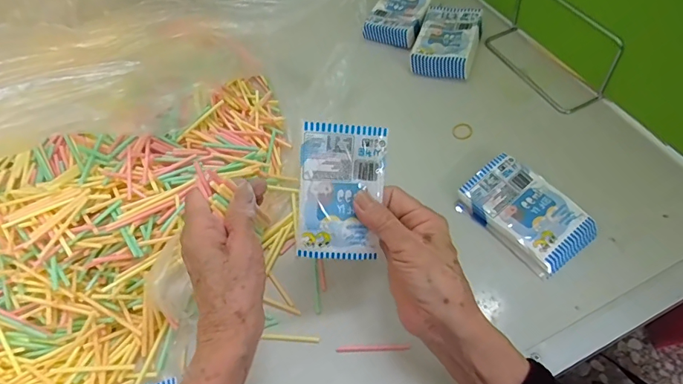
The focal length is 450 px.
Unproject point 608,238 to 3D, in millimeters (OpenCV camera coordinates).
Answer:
(241, 42, 401)

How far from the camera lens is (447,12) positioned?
22.11 inches

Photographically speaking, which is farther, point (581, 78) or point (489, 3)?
point (489, 3)

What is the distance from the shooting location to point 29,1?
0.53 m

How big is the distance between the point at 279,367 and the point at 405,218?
0.550ft

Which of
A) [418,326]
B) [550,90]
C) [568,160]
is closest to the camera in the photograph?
[418,326]

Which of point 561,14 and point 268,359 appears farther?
point 561,14

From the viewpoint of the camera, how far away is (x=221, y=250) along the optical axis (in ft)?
1.02

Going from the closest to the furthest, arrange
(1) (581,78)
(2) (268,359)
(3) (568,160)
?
1. (2) (268,359)
2. (3) (568,160)
3. (1) (581,78)

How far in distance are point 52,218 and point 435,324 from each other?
339mm

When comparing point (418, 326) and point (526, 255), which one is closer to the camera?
point (418, 326)

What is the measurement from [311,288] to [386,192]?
12.1 centimetres

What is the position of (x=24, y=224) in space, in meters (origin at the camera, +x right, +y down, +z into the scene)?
(-0.278, 0.029, 0.393)

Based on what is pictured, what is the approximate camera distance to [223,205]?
1.124ft

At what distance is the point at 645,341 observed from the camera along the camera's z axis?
822 millimetres

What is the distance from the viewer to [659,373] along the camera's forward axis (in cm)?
79.5

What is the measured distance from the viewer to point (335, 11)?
1.484ft

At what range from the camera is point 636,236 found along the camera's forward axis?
1.314 feet

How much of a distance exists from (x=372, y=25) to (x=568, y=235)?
341 mm

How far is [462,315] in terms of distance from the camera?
29.6cm

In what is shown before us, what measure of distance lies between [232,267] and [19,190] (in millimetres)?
257

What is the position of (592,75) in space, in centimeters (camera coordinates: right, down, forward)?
(27.5, -12.7, 48.5)

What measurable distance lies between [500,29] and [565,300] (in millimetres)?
369
